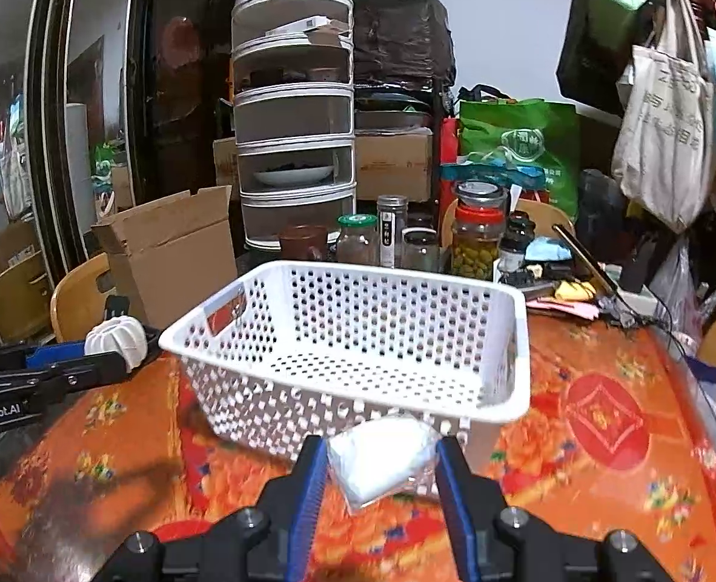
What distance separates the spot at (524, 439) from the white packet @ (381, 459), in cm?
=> 25.0 centimetres
